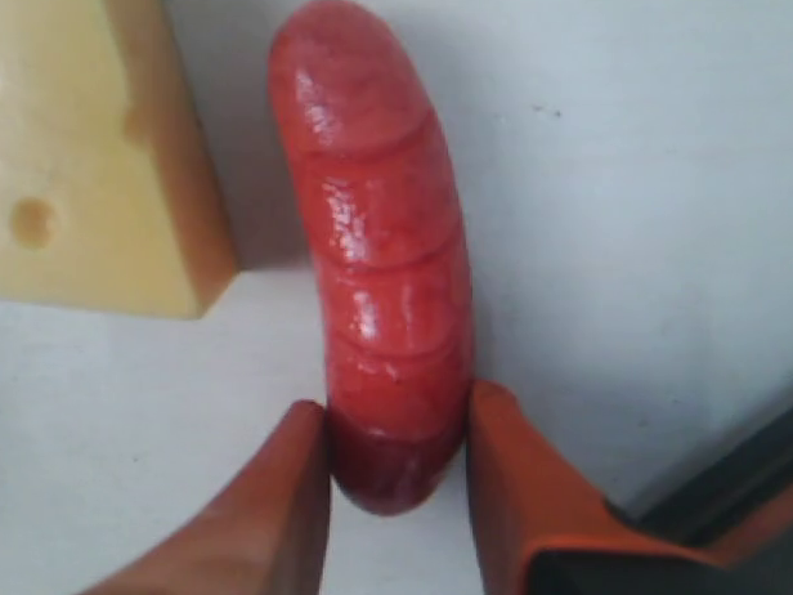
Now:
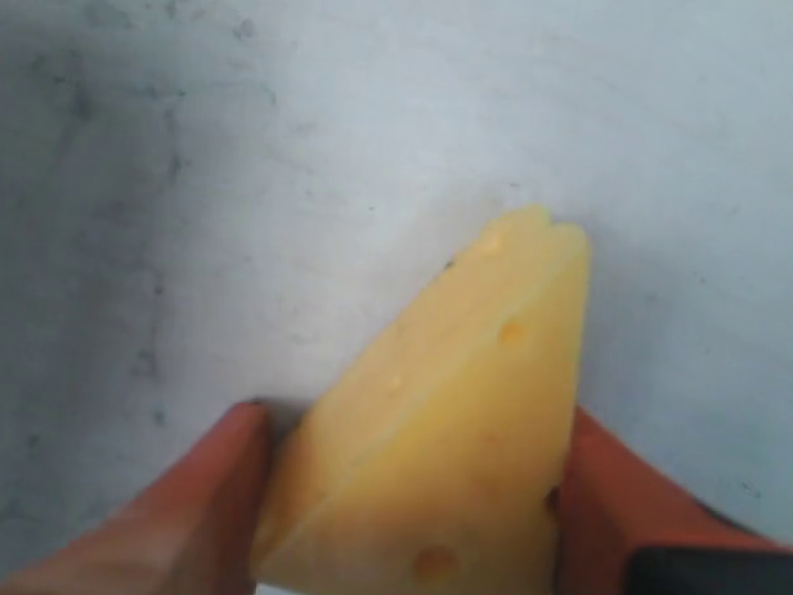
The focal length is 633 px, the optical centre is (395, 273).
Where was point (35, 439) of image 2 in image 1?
out of view
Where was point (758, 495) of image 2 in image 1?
[559, 102]
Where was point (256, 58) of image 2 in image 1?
out of view
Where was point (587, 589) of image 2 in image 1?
on the gripper
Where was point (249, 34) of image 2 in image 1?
out of view
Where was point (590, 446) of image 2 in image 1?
on the gripper
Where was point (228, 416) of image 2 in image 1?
on the gripper
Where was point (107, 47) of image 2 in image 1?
out of view
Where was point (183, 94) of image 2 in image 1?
out of view
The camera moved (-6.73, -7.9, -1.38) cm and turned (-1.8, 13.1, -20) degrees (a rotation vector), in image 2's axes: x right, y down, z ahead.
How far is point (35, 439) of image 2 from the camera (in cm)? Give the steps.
Same point in image 1: out of view, so can't triangulate
Depth ≈ 11.6 cm
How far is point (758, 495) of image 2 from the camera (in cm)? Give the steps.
Same point in image 1: (559, 102)
Lens distortion: small
Corrected for the turn = (559, 102) rotated by (1.8, -13.1, 20) degrees = (464, 128)
Disparity in y = 128 - 495 = -367 px
Pixels from centre = 128 - 273 = -145 px
Depth = (focal length · move down - pixels from centre · move ahead) / disparity = (633 · (-7.9) - (-145) · (-1.38)) / (-367) = (-5000.7 - 200.1) / (-367) = -5200.8 / (-367) = 14.2 cm
